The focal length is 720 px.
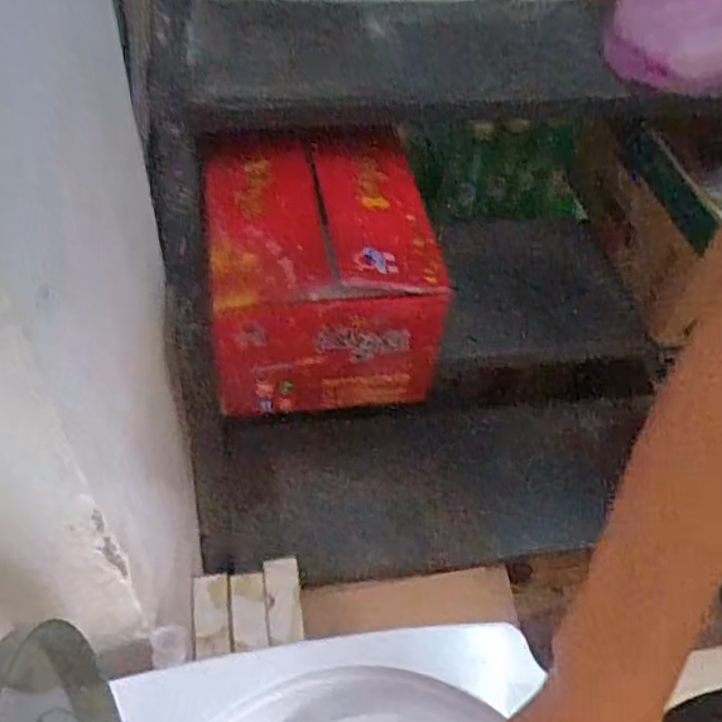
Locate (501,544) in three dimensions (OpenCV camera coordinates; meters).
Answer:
(0.196, 0.255, 1.006)

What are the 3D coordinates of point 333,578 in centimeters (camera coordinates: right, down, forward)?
(-3.6, 29.1, 96.9)

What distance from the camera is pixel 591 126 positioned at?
0.864m

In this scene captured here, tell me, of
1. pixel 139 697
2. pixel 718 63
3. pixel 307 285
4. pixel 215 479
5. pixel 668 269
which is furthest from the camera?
pixel 215 479

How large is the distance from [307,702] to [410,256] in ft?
1.385

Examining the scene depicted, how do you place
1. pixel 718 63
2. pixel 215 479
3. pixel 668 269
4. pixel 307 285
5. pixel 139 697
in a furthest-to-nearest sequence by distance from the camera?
pixel 215 479 > pixel 668 269 > pixel 718 63 > pixel 307 285 > pixel 139 697

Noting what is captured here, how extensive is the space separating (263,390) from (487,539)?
43.0 cm

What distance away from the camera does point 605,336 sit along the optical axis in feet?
2.977

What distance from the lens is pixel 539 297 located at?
91.5 cm

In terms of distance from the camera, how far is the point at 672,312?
0.884 meters

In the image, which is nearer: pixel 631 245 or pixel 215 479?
pixel 631 245

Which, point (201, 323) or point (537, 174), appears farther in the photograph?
point (537, 174)

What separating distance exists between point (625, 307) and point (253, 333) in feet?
1.548

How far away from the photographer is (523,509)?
1.013 meters

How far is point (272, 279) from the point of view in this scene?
2.201 feet

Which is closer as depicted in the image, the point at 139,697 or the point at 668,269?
the point at 139,697

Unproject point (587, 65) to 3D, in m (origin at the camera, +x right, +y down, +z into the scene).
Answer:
(0.252, -0.329, 0.804)

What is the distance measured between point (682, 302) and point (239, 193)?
1.775ft

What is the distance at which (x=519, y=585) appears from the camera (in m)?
1.171

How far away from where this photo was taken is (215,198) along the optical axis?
2.454ft

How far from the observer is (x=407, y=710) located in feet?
1.570

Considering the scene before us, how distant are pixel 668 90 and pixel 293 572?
684 millimetres

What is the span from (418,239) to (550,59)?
0.256 meters
